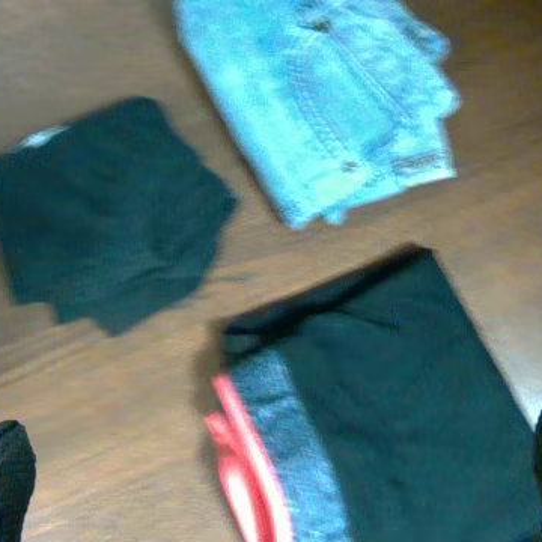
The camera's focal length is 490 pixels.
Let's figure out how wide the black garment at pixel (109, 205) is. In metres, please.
0.161 m.
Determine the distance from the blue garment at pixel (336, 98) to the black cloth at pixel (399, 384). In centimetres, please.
20.8 cm.
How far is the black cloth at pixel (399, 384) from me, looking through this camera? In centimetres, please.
33.5 cm.
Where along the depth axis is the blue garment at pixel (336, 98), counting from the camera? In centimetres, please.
35.4 cm.
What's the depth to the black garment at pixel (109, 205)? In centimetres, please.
34.4 cm.
